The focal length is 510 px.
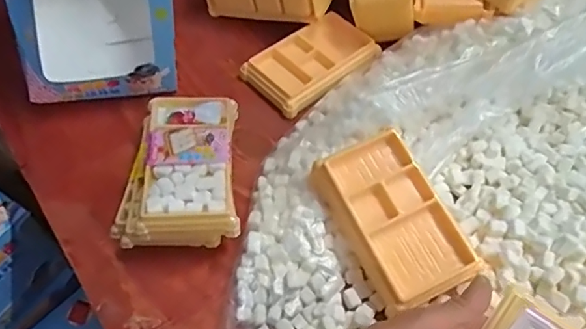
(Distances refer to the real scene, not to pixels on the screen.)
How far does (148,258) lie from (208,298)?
6.3 centimetres

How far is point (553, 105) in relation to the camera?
0.510 metres

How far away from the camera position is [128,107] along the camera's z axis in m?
0.525

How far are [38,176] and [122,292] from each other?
148mm

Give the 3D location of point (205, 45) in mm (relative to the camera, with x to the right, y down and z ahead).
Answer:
(-105, -142, 612)

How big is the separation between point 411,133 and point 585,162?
15.8 cm

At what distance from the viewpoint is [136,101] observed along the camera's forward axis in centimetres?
53.0

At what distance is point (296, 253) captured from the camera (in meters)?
0.417

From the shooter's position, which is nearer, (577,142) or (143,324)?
(143,324)

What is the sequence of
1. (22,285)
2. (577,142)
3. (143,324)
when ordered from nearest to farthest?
(143,324), (577,142), (22,285)

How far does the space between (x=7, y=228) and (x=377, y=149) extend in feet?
1.307

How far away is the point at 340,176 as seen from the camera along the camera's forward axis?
419mm

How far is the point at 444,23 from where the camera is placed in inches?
22.05

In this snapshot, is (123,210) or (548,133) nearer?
(123,210)

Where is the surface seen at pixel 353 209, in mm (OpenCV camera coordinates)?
(49, 36, 410)

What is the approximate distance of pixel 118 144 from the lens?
0.503 metres

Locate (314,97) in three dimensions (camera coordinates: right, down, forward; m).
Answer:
(0.023, -0.070, 0.532)

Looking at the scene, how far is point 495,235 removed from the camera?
410 millimetres

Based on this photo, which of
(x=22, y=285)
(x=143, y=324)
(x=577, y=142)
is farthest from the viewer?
(x=22, y=285)

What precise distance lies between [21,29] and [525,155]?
1.561ft

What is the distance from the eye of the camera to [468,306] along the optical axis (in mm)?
315

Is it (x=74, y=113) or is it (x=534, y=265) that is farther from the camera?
(x=74, y=113)

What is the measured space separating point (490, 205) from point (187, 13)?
402 mm
